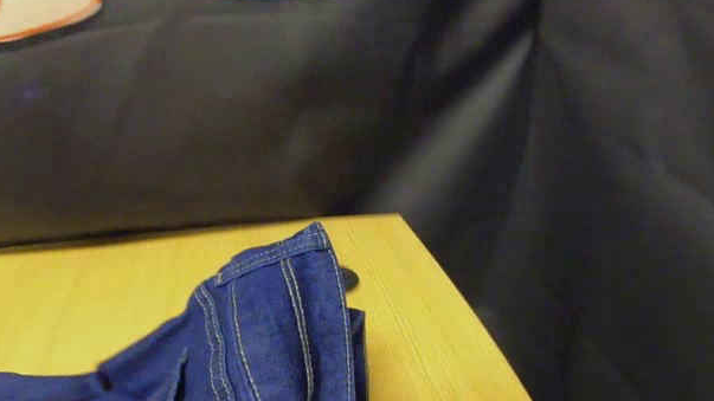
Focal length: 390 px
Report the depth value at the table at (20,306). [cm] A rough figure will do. 28 cm
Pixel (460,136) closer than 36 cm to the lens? nope
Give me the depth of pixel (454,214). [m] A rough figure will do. 0.63 m
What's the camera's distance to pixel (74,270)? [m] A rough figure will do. 0.36 m
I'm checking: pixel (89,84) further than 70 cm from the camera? nope
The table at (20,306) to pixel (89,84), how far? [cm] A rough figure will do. 30 cm
